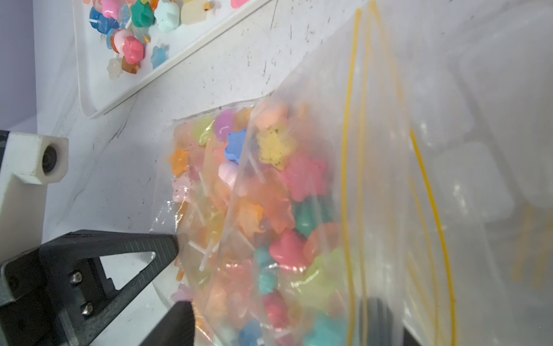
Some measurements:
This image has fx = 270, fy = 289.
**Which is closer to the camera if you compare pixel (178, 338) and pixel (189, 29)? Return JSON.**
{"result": "pixel (178, 338)"}

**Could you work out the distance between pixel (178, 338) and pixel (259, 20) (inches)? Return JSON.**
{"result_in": 6.6}

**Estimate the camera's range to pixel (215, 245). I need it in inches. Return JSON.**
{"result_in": 7.1}

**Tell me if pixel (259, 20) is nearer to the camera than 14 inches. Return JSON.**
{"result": true}

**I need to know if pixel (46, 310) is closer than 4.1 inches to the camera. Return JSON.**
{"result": false}

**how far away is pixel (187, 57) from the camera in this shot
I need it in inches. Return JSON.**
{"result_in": 8.7}

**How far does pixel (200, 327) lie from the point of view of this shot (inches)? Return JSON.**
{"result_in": 7.4}

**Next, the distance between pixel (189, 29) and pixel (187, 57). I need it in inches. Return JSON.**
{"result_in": 0.8}

